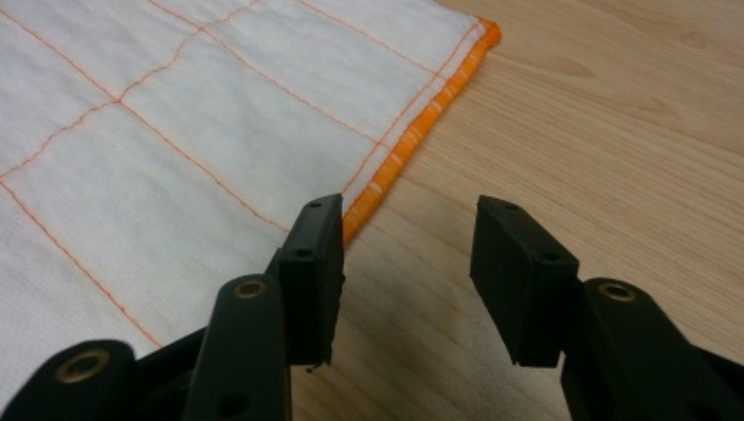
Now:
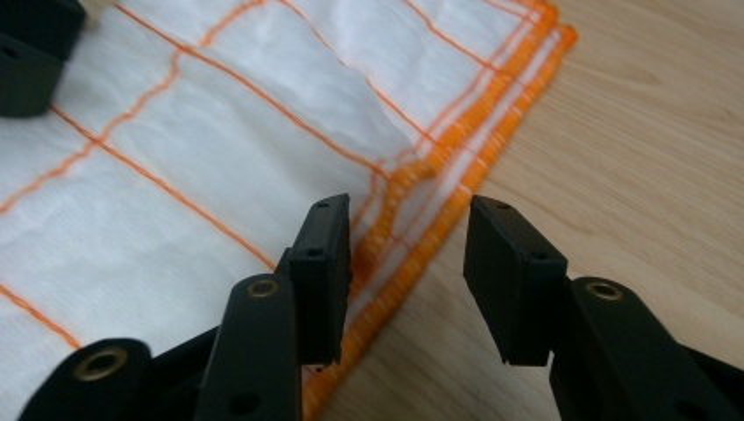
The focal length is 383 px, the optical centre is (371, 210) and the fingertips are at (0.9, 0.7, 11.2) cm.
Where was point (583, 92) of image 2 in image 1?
[510, 85]
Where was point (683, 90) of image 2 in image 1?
[615, 82]
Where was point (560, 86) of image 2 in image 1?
[487, 81]
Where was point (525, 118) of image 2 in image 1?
[445, 112]
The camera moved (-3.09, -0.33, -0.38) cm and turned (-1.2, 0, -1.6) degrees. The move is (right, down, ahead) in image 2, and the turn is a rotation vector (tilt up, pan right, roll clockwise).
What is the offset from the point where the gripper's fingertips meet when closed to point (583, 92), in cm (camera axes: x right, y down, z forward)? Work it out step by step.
Same point in image 1: (510, 85)
Lens distortion: small
With the camera's turn undone = (510, 85) rotated by (1.2, 0, 1.6) degrees = (515, 80)
Parallax in x = 515 - 583 = -68 px
Pixels from centre = 515 - 371 = 144 px
Depth = (focal length · move right - pixels from centre · move ahead) / parallax = (383 · (-3.09) - 144 · (-0.38)) / (-68) = (-1183.47 - (-54.72)) / (-68) = -1128.75 / (-68) = 16.6 cm
Right of the camera = (x - centre x) · depth / focal length = (583 - 371) · 16.6 / 383 = 9.2 cm
Down from the camera = (y - centre y) · depth / focal length = (92 - 210) · 16.6 / 383 = -5.1 cm
From the fingertips = (right, down, depth) - fingertips = (9.2, -5.1, 16.6) - (0.9, 0.7, 11.2) = (8.3, -5.8, 5.4) cm
Would closing now pinch that exact spot? no
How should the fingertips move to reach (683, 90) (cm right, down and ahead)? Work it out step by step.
Same point in image 1: (615, 82)
Lens distortion: small
With the camera's turn undone = (615, 82) rotated by (1.2, 0, 1.6) degrees = (620, 80)
Parallax in x = 620 - 683 = -63 px
Pixels from centre = 620 - 371 = 249 px
Depth = (focal length · move right - pixels from centre · move ahead) / parallax = (383 · (-3.09) - 249 · (-0.38)) / (-63) = (-1183.47 - (-94.62)) / (-63) = -1088.85 / (-63) = 17.3 cm
Right of the camera ≈ 14.3 cm
Down from the camera ≈ -5.5 cm
From the fingertips = (right, down, depth) - fingertips = (14.3, -5.5, 17.3) - (0.9, 0.7, 11.2) = (13.4, -6.2, 6.1) cm
Would closing now pinch that exact spot? no
